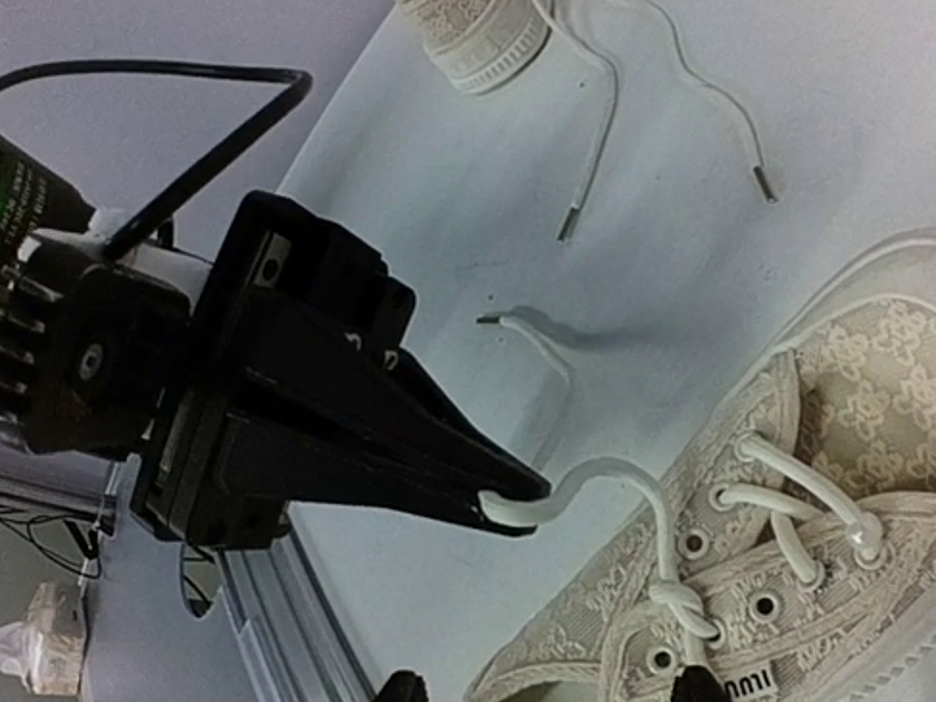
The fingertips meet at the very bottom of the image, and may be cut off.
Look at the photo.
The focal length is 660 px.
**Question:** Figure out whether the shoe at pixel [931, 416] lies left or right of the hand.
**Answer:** right

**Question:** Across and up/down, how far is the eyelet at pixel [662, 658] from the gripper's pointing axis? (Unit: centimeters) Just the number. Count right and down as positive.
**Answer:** 2.8, 6.1

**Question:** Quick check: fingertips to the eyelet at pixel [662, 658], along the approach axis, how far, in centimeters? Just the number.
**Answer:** 5.4

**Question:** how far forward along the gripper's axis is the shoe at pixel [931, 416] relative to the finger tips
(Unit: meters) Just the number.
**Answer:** 0.074

